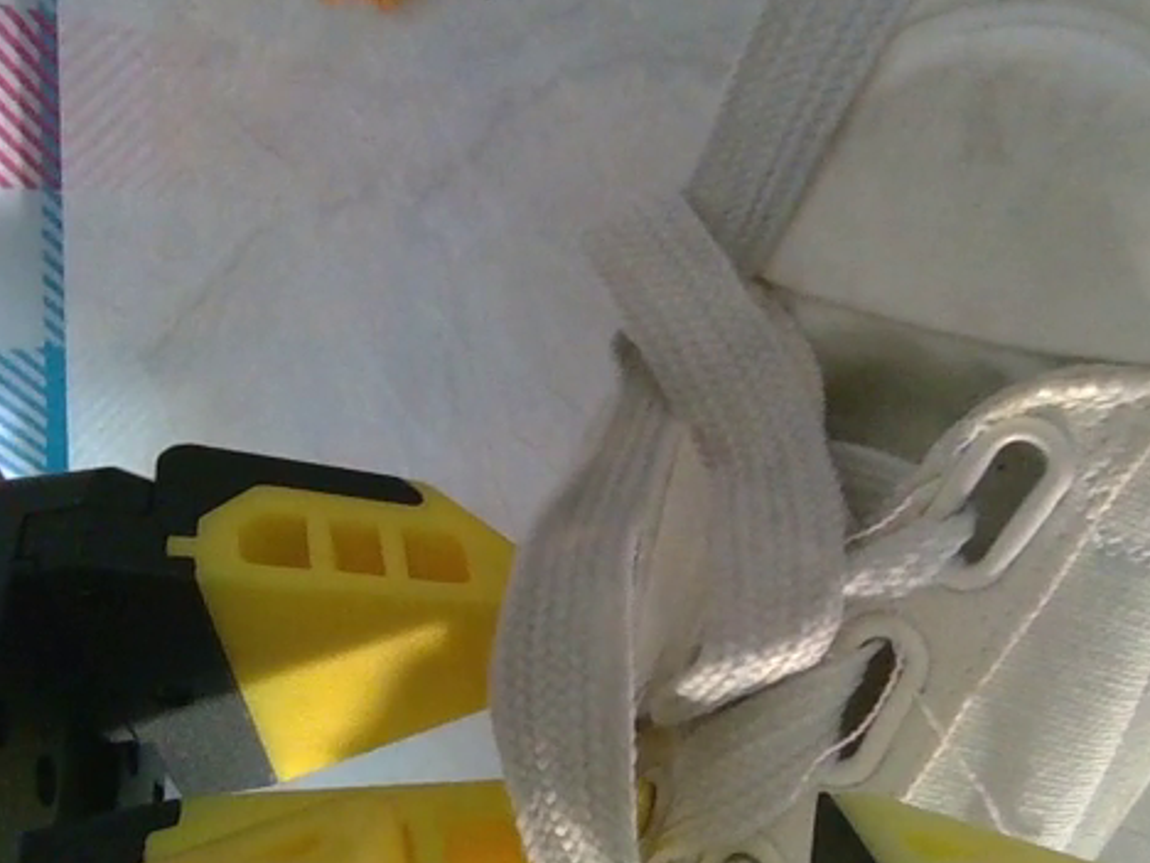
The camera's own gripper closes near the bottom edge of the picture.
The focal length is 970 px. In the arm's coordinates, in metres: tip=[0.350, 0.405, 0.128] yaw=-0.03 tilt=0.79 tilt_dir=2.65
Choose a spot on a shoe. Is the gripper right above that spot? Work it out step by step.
Shoe: at (1006, 311)
Going straight down, the gripper lands at: (844, 709)
Offset right in the image ≈ 0.014 m
Offset up in the image ≈ 0.050 m
Image right, in the arm's axes = (cos(yaw), sin(yaw)) = (cos(-0.03), sin(-0.03)) = (1.000, -0.030)
Image up, in the arm's axes = (-sin(yaw), cos(yaw)) = (0.030, 1.000)
Move = offset right × image right + offset up × image up = 0.014 × (1.000, -0.030) + 0.050 × (0.030, 1.000) = (0.015, 0.050) m
New position = tip + move = (0.350, 0.405) + (0.015, 0.050) = (0.365, 0.455) m
Length of the move = √(0.015² + 0.050²) = 0.052 m
Lined up (within 0.02 m)? 0.052 ≥ 0.02, so no
